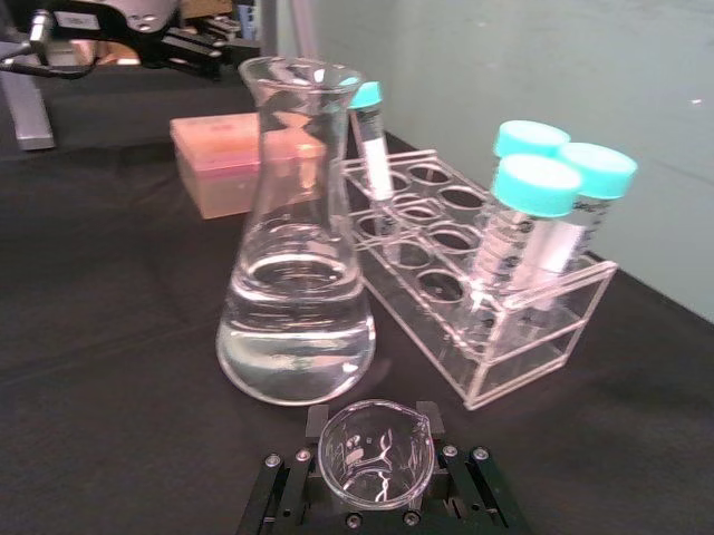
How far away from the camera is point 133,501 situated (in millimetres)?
178

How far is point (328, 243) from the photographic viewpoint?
0.192 m

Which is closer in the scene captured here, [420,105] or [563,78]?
[563,78]

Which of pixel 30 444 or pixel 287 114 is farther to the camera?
pixel 30 444

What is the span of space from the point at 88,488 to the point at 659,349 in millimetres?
325

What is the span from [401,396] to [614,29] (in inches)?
26.33

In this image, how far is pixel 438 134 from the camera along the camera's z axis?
3.225ft

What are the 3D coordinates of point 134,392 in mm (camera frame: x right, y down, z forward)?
(-111, 62, 218)

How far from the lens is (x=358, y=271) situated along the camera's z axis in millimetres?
215

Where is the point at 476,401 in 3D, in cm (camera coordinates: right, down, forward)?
(6.5, 7.1, 23.3)

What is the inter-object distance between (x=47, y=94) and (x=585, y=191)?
0.606m

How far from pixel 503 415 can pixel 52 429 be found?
219 millimetres

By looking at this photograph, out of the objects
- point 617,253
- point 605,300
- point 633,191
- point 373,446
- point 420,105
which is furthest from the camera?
point 420,105

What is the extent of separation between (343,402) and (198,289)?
0.125 m

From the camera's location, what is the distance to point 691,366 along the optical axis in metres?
0.271

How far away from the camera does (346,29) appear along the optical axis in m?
1.148

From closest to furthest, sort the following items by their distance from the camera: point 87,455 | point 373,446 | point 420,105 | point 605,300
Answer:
point 373,446
point 87,455
point 605,300
point 420,105

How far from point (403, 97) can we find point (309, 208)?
0.955m

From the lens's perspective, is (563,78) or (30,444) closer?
(30,444)

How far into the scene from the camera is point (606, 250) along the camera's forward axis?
736mm

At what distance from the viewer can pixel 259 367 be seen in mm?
205

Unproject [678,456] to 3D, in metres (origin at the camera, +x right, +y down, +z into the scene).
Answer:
(0.164, 0.095, 0.221)

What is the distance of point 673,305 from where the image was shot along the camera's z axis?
31.7 cm
